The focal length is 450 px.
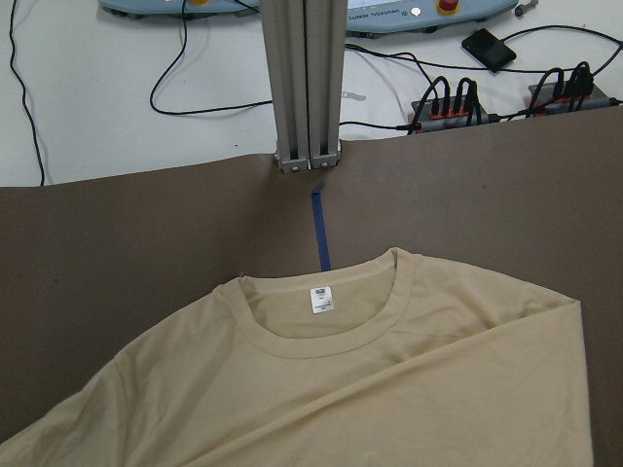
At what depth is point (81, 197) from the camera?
497 millimetres

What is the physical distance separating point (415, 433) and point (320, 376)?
0.316 feet

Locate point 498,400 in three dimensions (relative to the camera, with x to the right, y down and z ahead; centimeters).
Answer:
(16.8, 15.2, 40.6)

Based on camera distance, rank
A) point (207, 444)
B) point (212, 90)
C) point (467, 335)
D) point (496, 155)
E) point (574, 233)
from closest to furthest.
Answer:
point (207, 444)
point (467, 335)
point (574, 233)
point (496, 155)
point (212, 90)

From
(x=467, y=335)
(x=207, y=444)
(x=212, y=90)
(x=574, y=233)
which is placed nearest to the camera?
(x=207, y=444)

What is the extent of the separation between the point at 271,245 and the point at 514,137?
0.997 ft

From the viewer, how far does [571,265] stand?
0.455 m

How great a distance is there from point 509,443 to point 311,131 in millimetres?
335

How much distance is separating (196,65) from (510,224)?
51.9 cm

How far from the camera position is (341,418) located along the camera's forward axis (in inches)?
15.87

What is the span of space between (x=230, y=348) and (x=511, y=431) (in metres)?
0.264

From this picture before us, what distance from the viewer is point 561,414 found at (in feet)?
1.313

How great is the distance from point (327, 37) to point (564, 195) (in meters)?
0.318

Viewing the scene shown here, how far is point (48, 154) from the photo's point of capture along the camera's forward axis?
64.5 cm

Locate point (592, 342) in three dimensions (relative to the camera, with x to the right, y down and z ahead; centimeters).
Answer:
(26.4, 10.5, 42.4)

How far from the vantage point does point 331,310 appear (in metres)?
0.442

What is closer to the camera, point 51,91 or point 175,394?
point 175,394

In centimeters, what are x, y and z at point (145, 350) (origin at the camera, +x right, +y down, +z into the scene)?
(-16.0, 11.4, 43.1)

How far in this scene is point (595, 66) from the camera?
68.4 centimetres

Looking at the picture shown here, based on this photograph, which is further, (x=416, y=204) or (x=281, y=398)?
(x=416, y=204)

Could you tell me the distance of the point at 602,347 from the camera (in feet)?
1.386

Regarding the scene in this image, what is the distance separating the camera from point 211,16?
74.3 centimetres
